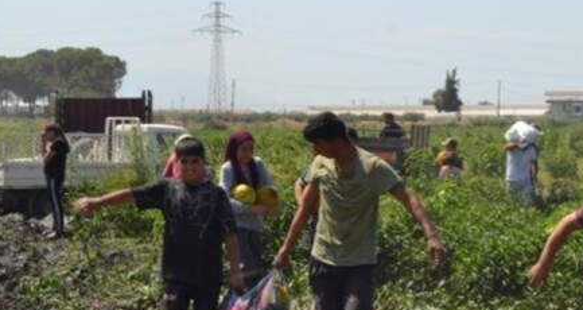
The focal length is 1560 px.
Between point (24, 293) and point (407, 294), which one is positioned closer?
point (407, 294)

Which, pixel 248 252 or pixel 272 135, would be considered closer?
pixel 248 252

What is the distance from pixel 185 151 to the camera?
9605 mm

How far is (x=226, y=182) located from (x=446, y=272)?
70.9 inches

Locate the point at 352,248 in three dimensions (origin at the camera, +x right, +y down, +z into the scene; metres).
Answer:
(0.36, 0.56, 9.36)

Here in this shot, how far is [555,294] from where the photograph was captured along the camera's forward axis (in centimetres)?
921

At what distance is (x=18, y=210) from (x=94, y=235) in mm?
8547

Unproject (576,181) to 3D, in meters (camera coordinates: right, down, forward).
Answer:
(4.99, 0.46, 27.02)

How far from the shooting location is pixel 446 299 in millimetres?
10141

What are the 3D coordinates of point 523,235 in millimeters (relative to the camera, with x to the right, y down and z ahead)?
(1698, 587, 11355)

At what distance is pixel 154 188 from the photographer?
9.73 m

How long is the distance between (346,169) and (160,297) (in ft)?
13.9

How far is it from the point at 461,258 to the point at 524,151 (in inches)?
368

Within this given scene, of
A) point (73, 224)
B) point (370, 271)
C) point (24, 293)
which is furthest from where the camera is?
point (73, 224)

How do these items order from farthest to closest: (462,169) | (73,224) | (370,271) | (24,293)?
(462,169), (73,224), (24,293), (370,271)

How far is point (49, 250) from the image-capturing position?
743 inches

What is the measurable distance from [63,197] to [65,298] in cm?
873

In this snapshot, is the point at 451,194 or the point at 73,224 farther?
the point at 73,224

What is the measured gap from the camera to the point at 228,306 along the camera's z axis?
9.85 m

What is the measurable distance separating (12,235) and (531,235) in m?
10.8

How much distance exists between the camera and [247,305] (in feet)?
31.6

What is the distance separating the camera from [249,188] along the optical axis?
11.6 meters

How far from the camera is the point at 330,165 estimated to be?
31.2 feet
